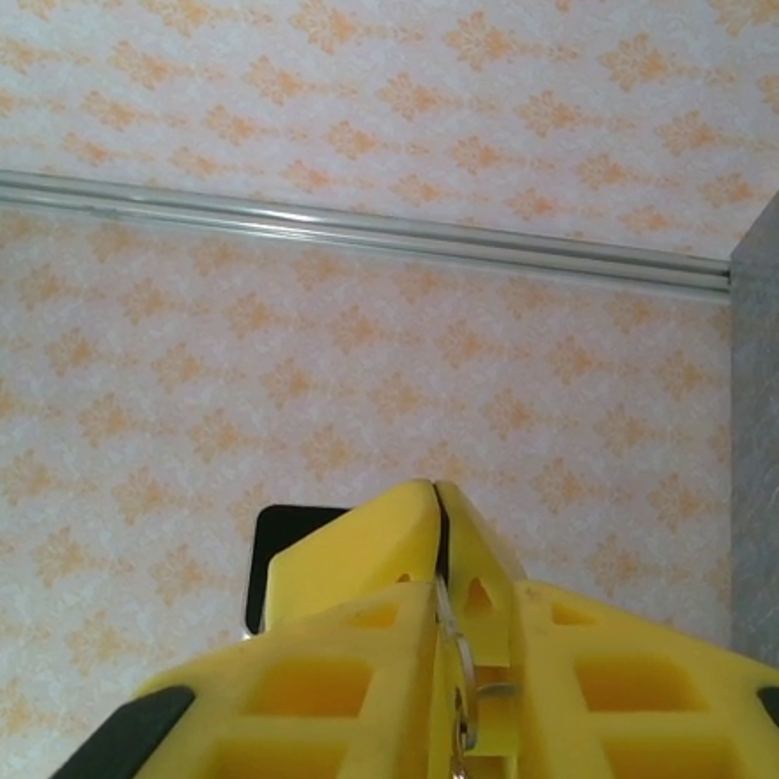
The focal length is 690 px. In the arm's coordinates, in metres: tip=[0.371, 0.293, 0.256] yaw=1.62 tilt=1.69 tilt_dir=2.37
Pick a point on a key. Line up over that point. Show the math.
Key: pixel (454, 634)
Going straight down, the gripper lands: right of the image
Gap right in the image ≈ -0.003 m
Gap up in the image ≈ 0.011 m
Image right, in the arm's axes = (cos(yaw), sin(yaw)) = (cos(1.62), sin(1.62)) = (-0.049, 0.999)
Image up, in the arm's axes = (-sin(yaw), cos(yaw)) = (-0.999, -0.049)
Move = gap right · image right + gap up · image up = -0.003 · (-0.049, 0.999) + 0.011 · (-0.999, -0.049) = (-0.011, -0.004) m
Goal = tip + move = (0.371, 0.293) + (-0.011, -0.004) = (0.360, 0.289) m
Length of the move = √((-0.011)² + (-0.004)²) = 0.012 m
Lined up already (within 0.02 m)? 0.012 < 0.02, so yes
